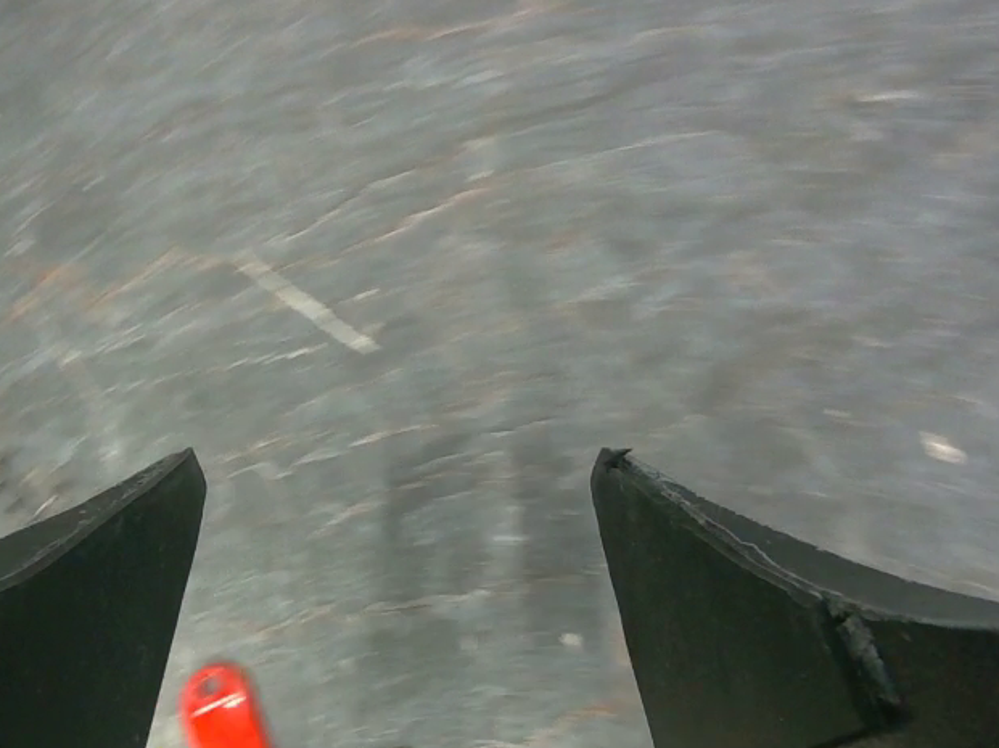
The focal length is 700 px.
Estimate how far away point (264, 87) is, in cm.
30.3
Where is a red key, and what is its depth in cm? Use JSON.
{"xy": [219, 711], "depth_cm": 22.1}
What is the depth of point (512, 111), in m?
0.29
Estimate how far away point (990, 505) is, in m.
0.23
